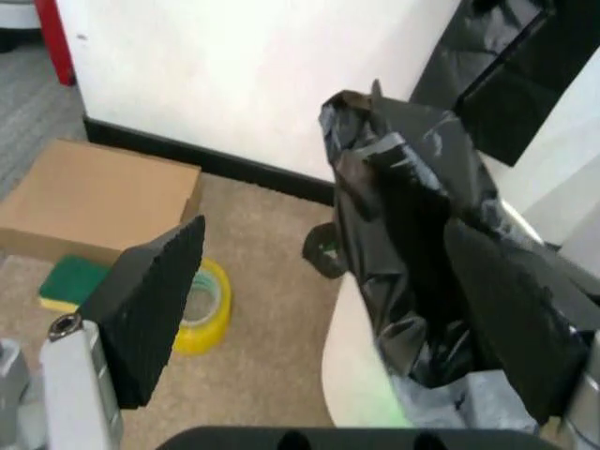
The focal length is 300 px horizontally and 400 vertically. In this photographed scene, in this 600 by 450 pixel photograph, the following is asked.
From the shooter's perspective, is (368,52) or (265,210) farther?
(265,210)

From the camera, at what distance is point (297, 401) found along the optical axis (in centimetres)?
49.0

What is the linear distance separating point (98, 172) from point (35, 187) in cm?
10.0

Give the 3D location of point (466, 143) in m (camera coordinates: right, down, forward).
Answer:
(0.168, -0.064, 0.302)

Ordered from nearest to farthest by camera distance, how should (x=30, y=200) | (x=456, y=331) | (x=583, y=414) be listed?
(x=583, y=414) < (x=456, y=331) < (x=30, y=200)

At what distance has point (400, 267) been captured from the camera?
0.280 meters

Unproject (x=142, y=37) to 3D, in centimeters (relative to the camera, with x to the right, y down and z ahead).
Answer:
(-29.9, -27.2, 56.7)

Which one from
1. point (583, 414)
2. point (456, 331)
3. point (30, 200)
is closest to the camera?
point (583, 414)

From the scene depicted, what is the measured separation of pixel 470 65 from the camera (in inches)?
18.31

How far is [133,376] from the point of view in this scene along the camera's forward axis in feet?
0.250

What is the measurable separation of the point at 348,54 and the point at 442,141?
12.07 inches

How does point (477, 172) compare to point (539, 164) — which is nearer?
point (477, 172)

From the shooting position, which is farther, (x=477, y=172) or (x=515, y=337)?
(x=477, y=172)

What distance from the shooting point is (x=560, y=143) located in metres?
0.602

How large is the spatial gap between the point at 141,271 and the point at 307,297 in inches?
20.63

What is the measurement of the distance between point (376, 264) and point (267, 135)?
0.436 metres

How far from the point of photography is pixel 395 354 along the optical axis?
238 mm

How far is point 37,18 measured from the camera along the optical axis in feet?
2.618

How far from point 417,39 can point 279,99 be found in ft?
0.871

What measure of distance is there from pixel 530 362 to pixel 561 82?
58.9 centimetres

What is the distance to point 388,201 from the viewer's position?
0.965 feet

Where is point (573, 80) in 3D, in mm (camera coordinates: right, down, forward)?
(445, -182, 488)

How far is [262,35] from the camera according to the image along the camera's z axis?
1.787 ft
